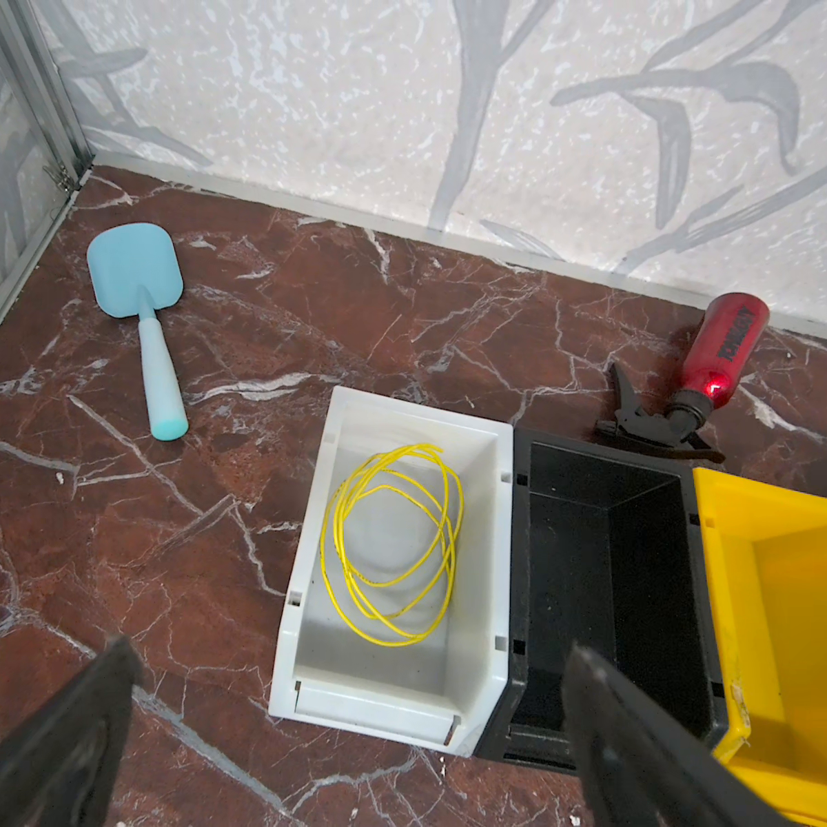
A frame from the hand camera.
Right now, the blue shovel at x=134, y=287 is 380 millimeters from the gripper tips.
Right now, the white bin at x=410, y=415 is 217 millimeters from the gripper tips.
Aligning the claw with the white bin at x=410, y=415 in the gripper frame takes 45 millimeters right and 49 millimeters down.
